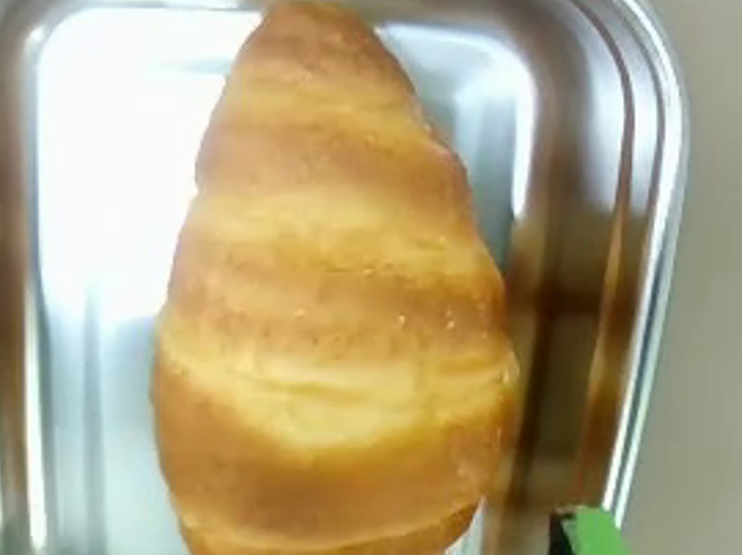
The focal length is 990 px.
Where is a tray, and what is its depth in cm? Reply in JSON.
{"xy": [50, 42], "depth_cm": 18.4}
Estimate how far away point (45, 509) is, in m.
0.224
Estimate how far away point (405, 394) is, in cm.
15.3
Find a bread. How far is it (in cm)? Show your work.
Location: (331, 358)
Opposite edges: (156, 380), (505, 317)
Apparent span = √((505 - 156)² + (380 - 317)²) = 355 px
Physical span ≈ 5.9 cm
Depth = focal length × physical span / apparent span = 990 × 5.9 / 355 = 16.5 cm
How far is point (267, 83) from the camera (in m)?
0.155
